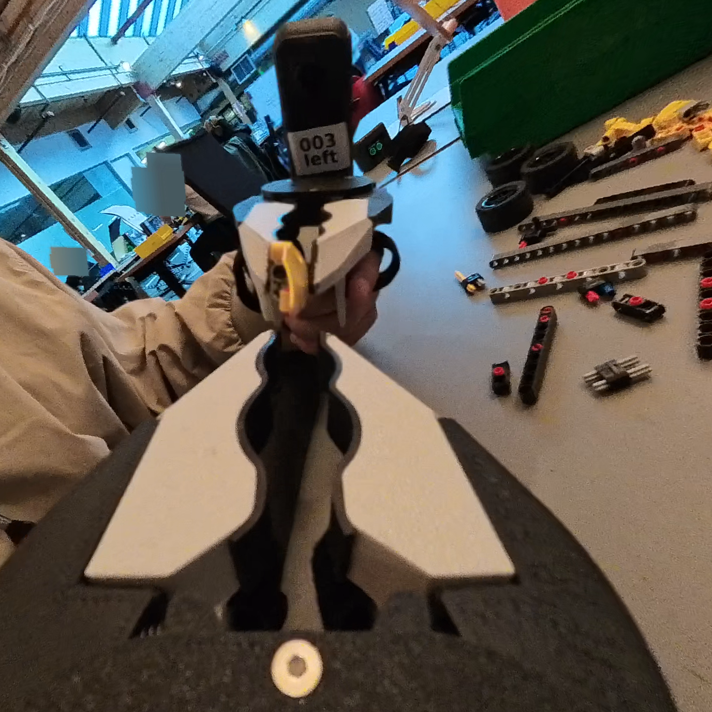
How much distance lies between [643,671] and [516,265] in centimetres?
31.5

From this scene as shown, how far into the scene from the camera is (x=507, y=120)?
46.8cm

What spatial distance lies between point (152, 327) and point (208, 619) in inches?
16.70

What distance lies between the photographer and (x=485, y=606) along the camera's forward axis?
0.060 metres

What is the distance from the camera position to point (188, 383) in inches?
16.37

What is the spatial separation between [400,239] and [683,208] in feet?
0.906

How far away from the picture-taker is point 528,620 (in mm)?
59

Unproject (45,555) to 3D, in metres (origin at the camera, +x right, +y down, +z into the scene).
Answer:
(-0.050, 0.032, 0.059)

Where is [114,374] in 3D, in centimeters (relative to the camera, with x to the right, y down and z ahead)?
(-24.1, 1.8, 38.1)

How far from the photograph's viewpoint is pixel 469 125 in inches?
18.51

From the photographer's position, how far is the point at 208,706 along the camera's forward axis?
42mm

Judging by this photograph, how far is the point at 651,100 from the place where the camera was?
43.6cm

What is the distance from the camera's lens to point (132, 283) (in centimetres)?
401.4

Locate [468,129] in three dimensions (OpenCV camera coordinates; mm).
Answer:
(110, -236, 472)

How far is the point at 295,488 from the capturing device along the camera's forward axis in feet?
0.846

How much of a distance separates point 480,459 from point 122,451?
0.240ft
